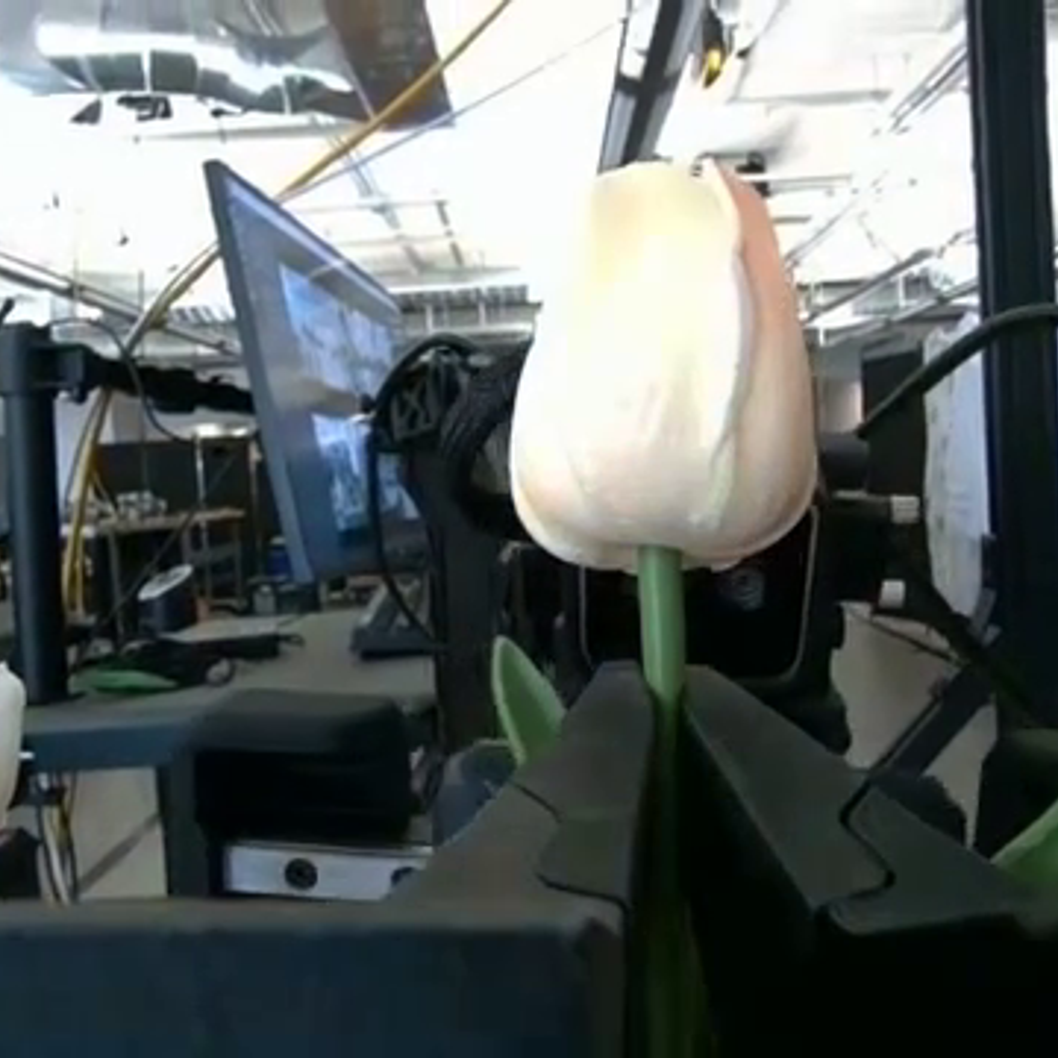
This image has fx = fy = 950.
From this photo, how wide is the cream-headed tulip at (662, 430)? I'd estimate 29 millimetres.
How far is the cream-headed tulip at (662, 430) from where the picture was taken? Close to 93 millimetres.
